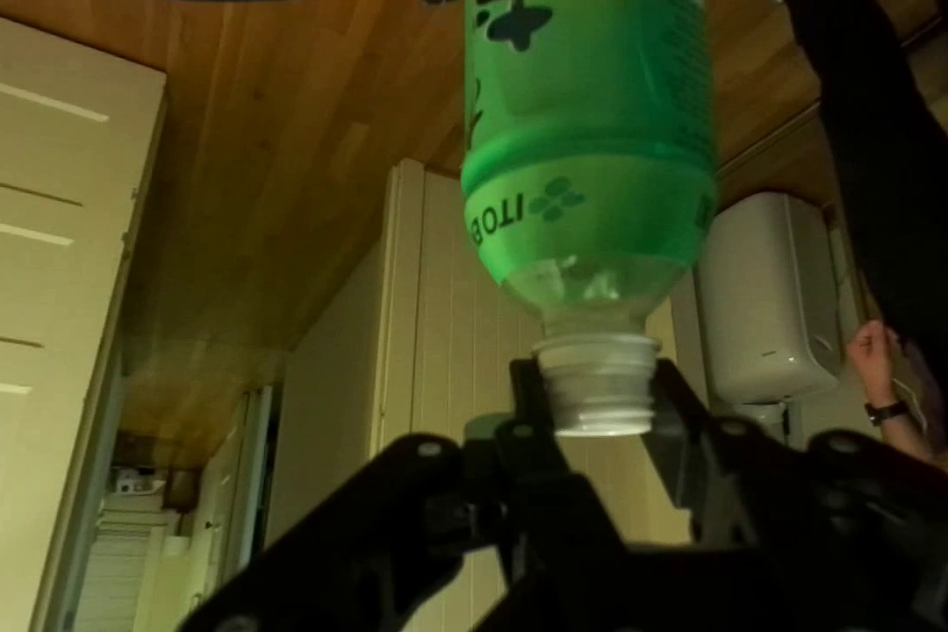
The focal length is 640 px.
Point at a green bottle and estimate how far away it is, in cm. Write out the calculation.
Position in the image: (589, 175)
Edge pixels: (464, 218), (711, 218)
Span in pixels = 711 - 464 = 247 px
Real span: about 5.9 cm
Distance = focal length * real span / span in pixels = 640 * 5.9 / 247 = 15.3 cm
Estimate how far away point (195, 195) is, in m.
2.095
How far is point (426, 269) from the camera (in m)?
1.743
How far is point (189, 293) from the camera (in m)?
2.741
